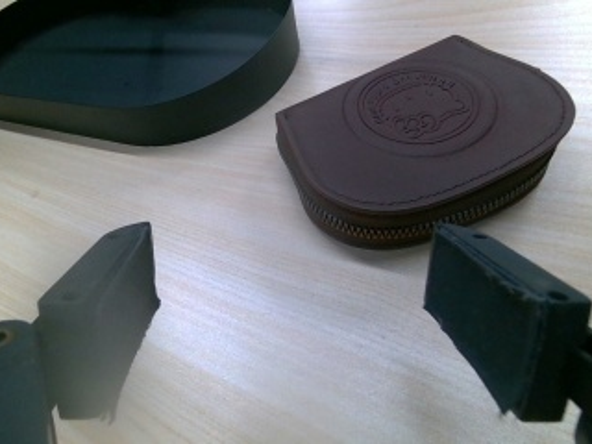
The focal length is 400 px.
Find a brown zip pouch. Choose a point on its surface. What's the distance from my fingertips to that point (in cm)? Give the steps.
Where the fingertips would meet: pixel (286, 245), depth ~ 11.2 cm
Brown zip pouch: pixel (417, 148), depth ~ 15.4 cm
Forward = object depth - fingertip depth = 15.4 - 11.2 = 4.2 cm
Right of the fingertips ~ 5.4 cm
Down from the fingertips ~ -3.4 cm
Total distance = sqrt(forward**2 + right**2 + down**2) = sqrt(4.2**2 + 5.4**2 + (-3.4)**2) = 7.6 cm
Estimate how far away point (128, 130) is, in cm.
23.2
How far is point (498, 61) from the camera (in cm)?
17.2
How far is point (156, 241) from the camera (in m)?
0.195
